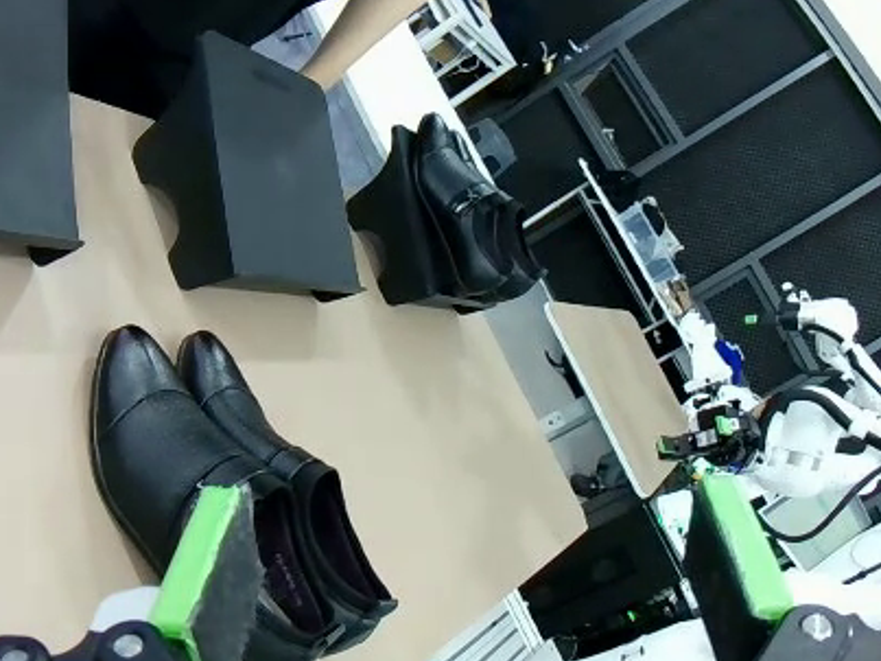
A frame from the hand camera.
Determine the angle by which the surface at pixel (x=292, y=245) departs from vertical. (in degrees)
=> around 77 degrees
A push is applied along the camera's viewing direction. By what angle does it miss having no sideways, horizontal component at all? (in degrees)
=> around 68 degrees
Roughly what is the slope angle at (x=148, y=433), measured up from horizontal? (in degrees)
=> around 40 degrees
